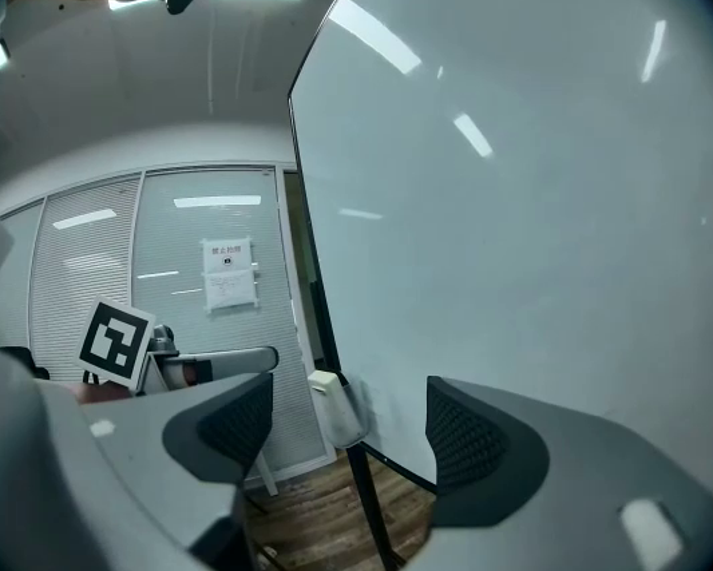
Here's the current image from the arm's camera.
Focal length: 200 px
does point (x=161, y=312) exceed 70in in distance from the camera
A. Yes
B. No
B. No
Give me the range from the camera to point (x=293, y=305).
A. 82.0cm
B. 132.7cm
B. 132.7cm
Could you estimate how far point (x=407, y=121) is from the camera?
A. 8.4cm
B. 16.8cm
B. 16.8cm
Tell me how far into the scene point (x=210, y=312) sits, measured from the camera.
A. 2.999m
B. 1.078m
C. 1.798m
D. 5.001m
B. 1.078m
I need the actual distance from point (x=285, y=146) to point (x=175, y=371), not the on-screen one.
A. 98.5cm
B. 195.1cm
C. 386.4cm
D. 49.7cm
B. 195.1cm
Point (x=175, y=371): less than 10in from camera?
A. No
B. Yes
B. Yes
